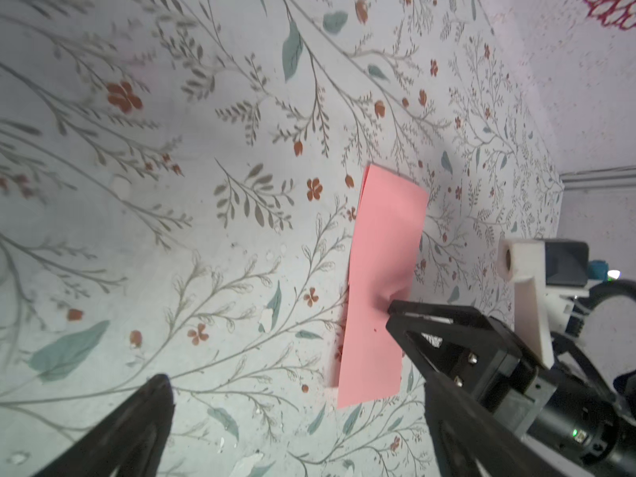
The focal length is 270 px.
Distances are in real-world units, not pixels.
Question: Can you measure the spot at pixel (x=129, y=459) to the spot at pixel (x=186, y=68)?
Answer: Roughly 0.166 m.

Question: What's the distance from my viewpoint to the spot at pixel (x=408, y=406)?
Answer: Looks like 0.314 m.

Question: Judging by depth only, is the spot at pixel (x=509, y=270) nearer to the viewer than the spot at pixel (x=129, y=459)? Yes or no?
Answer: No.

Question: Tell me the distance between the camera and the spot at pixel (x=568, y=246).
Answer: 0.200 m, roughly.

